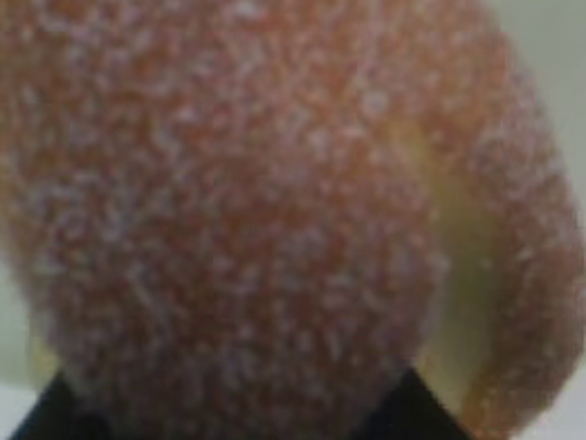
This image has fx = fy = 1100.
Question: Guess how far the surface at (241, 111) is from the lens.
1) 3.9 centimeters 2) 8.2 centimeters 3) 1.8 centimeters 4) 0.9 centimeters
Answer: 2) 8.2 centimeters

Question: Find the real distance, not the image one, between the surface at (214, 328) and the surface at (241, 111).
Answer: 1.6 centimeters.

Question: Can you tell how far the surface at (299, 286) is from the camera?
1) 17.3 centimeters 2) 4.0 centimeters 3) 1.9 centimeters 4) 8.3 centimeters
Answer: 4) 8.3 centimeters

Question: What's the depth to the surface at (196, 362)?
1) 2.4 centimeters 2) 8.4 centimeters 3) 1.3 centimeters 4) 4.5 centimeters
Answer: 2) 8.4 centimeters

